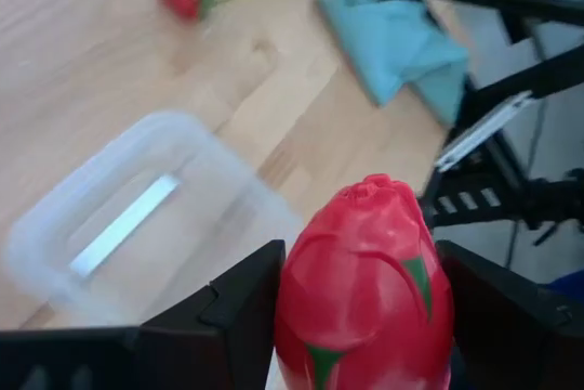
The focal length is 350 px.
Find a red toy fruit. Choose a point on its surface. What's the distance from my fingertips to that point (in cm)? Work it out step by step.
Where the fingertips would meet: pixel (365, 259), depth ≈ 11.0 cm
Red toy fruit: pixel (365, 315), depth ≈ 7.6 cm
Ahead = object depth − fingertip depth = 7.6 − 11.0 = -3.4 cm
Right of the fingertips ≈ -0.3 cm
Down from the fingertips ≈ 0.7 cm
Distance = √(ahead² + right² + down²) = √((-3.4)² + (-0.3)² + 0.7²) = 3.5 cm
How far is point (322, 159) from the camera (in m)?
0.352
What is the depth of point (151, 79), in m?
0.258
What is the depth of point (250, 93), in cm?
31.0
